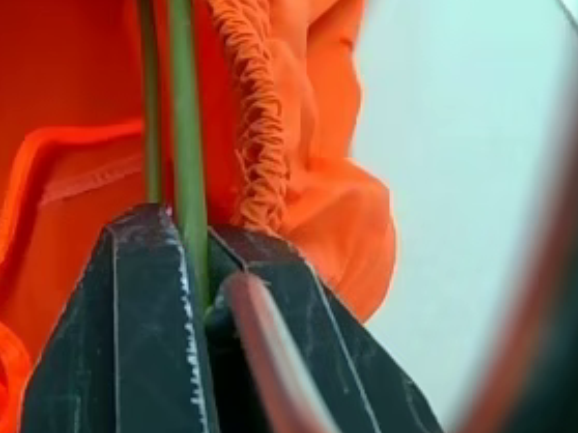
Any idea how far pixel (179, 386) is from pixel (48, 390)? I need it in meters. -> Around 0.010m.
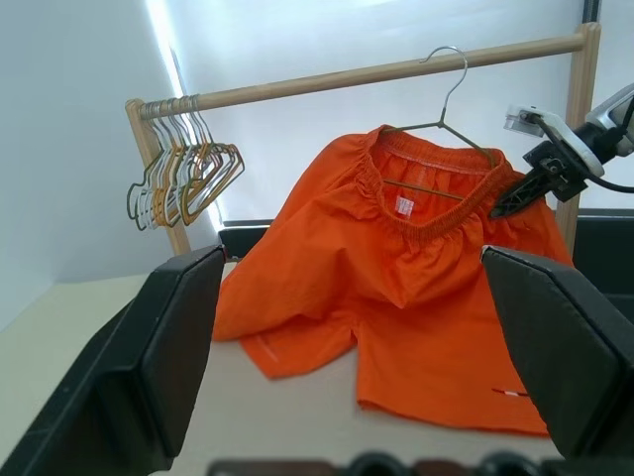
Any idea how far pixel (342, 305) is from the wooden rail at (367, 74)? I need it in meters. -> Around 0.395m.
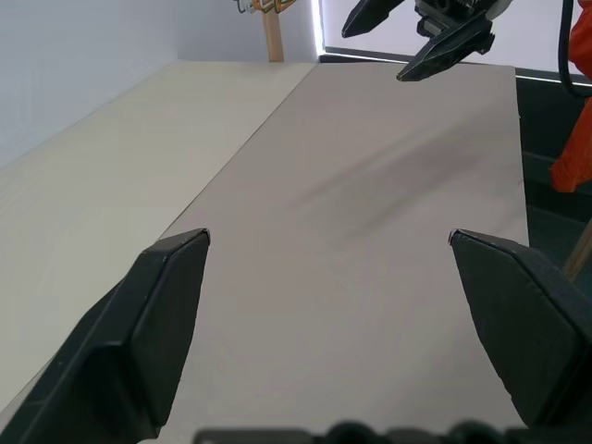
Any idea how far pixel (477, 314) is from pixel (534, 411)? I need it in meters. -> Around 0.026m.
